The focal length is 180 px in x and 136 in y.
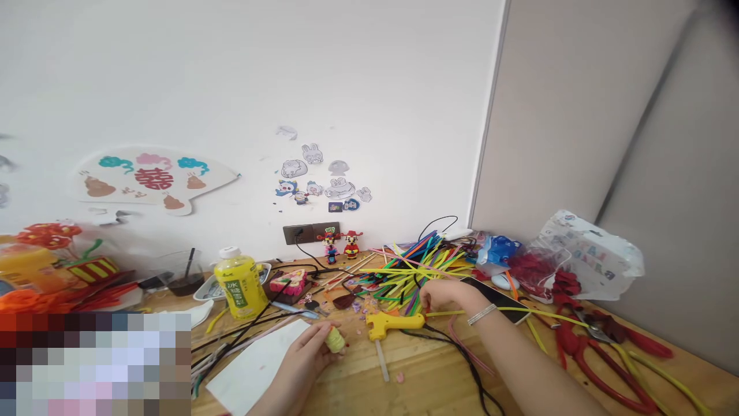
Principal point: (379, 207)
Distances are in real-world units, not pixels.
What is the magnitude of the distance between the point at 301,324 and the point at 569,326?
0.513 m

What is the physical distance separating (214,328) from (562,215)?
82.8cm

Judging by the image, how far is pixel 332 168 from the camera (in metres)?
0.549

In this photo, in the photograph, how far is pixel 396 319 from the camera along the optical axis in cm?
35.2

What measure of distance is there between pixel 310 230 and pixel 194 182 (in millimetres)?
335

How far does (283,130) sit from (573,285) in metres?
0.851

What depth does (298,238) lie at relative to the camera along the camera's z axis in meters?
0.597

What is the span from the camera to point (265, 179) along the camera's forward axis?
0.518 m

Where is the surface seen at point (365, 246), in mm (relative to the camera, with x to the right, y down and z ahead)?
(-54, 196, 692)

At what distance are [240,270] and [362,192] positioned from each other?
0.390 meters

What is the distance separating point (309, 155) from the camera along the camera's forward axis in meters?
0.518

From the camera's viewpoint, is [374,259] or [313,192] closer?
[313,192]

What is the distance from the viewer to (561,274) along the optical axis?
0.442 metres

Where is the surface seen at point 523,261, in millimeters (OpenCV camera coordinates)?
(376, 190, 483)

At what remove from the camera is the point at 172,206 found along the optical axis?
1.581ft

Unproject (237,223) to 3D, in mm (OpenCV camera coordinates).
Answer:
(-422, 64, 545)

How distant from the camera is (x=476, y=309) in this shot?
289 millimetres

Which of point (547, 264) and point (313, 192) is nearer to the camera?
point (547, 264)

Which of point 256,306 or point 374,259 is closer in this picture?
point 256,306

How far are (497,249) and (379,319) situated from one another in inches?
13.84

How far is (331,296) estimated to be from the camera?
1.464 ft
